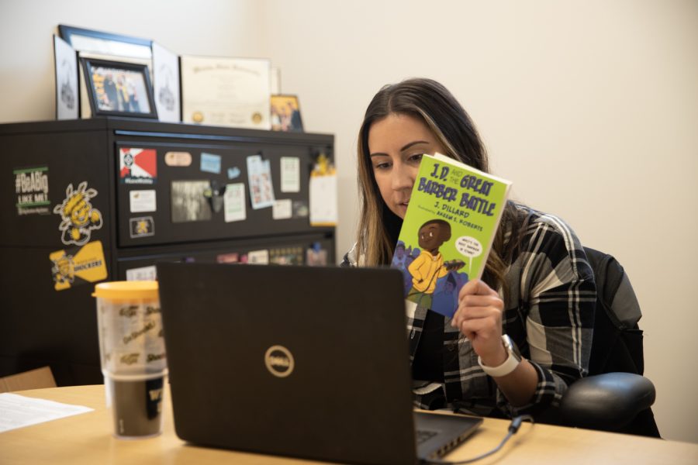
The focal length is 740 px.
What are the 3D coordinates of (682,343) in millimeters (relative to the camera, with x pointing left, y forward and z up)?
(-1331, 2949, -444)

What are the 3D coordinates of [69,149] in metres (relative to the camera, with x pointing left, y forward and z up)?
(0.89, 2.36, 0.27)

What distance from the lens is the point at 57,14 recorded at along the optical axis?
2795 mm

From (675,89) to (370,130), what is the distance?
1769 millimetres

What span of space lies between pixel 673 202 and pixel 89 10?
2.44m

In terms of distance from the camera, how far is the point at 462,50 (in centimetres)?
332

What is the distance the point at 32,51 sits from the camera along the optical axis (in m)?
2.71

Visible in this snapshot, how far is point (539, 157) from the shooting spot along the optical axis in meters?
3.18

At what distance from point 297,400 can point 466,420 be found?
0.30 m

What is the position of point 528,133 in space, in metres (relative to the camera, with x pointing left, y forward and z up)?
(-0.78, 3.20, 0.43)

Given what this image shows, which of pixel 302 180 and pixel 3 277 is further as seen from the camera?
pixel 302 180

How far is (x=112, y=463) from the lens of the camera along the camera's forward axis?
975 mm

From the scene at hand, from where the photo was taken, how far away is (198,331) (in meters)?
0.99

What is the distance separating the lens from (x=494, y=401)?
1.48 m

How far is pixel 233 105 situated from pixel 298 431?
2290 mm

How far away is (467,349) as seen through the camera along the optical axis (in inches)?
58.0

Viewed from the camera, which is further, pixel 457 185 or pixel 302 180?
pixel 302 180

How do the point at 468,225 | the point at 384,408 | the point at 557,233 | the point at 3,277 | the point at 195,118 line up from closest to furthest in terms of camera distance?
the point at 384,408, the point at 468,225, the point at 557,233, the point at 3,277, the point at 195,118

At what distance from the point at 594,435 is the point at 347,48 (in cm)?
285

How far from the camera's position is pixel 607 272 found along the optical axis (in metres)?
1.54

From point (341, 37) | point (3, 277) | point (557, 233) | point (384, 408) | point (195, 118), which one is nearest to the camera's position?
point (384, 408)

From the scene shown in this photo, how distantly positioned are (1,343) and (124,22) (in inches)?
55.5
